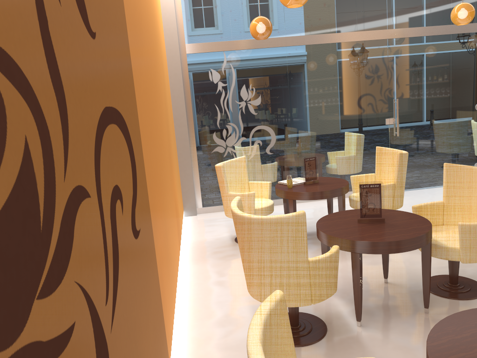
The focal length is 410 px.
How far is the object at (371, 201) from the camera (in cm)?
327.3
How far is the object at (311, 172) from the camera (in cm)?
494.0
